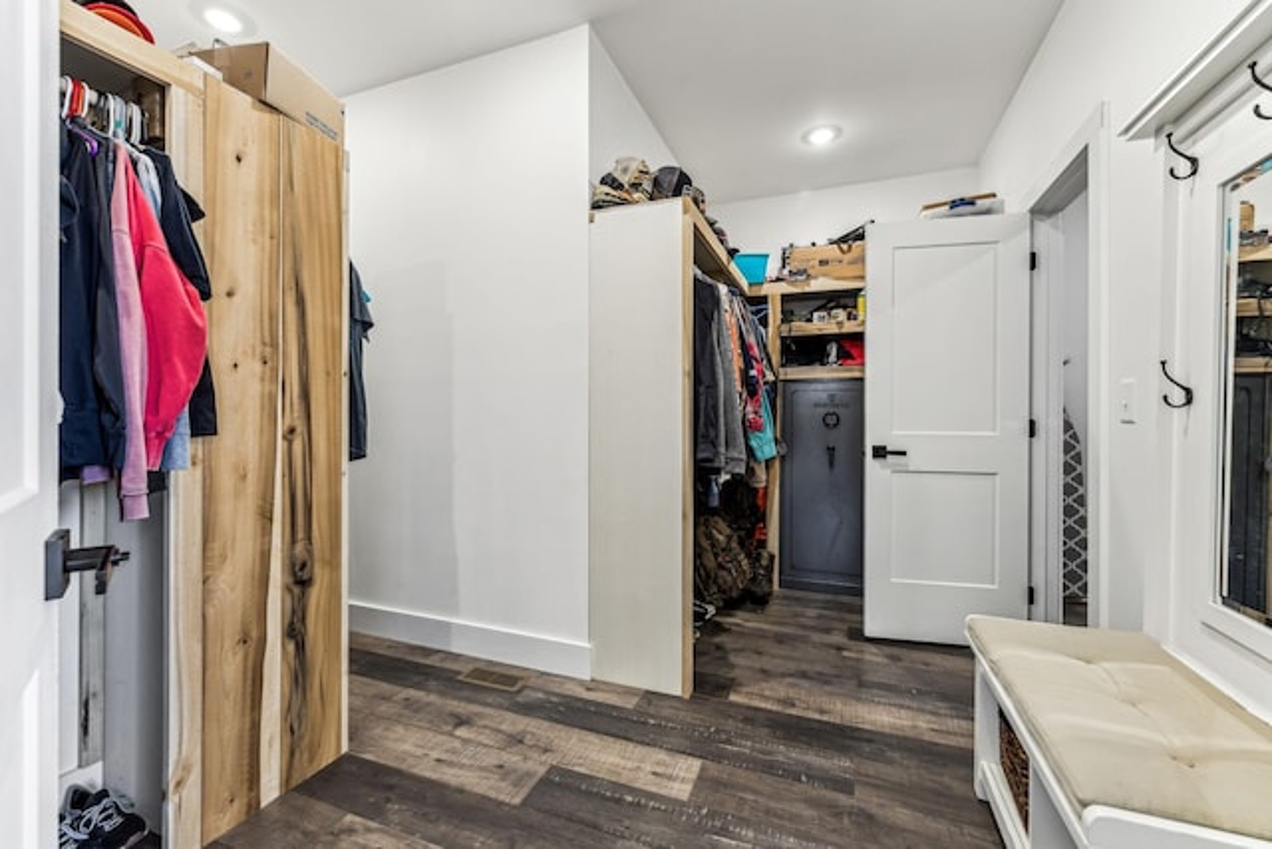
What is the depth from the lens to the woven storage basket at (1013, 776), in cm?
126.9
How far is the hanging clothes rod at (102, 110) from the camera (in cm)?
116.0
